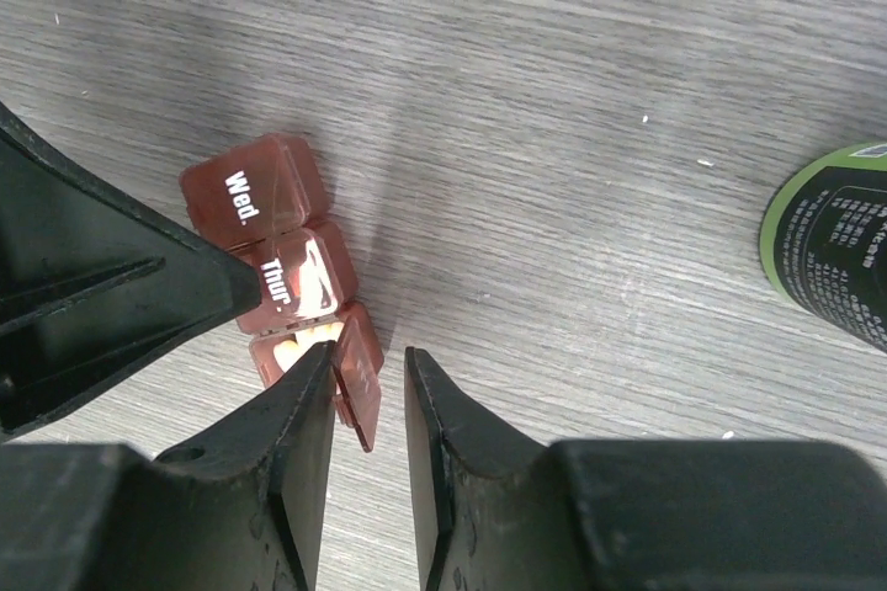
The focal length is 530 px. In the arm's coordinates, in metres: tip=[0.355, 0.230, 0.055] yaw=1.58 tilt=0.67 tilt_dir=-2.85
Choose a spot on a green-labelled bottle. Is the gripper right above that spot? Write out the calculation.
Green-labelled bottle: pixel (837, 265)
Spot straight below the gripper: (392, 317)
Offset right in the picture ≈ 0.111 m
Offset up in the picture ≈ 0.031 m
Picture right, in the arm's axes = (cos(yaw), sin(yaw)) = (cos(1.58), sin(1.58)) = (-0.009, 1.000)
Picture up, in the arm's axes = (-sin(yaw), cos(yaw)) = (-1.000, -0.009)
Move = offset right × picture right + offset up × picture up = 0.111 × (-0.009, 1.000) + 0.031 × (-1.000, -0.009) = (-0.032, 0.111) m
Target = tip + move = (0.355, 0.230) + (-0.032, 0.111) = (0.323, 0.341) m
Length of the move = √((-0.032)² + 0.111²) = 0.116 m
Lined up (within 0.02 m)? 0.116 ≥ 0.02, so no
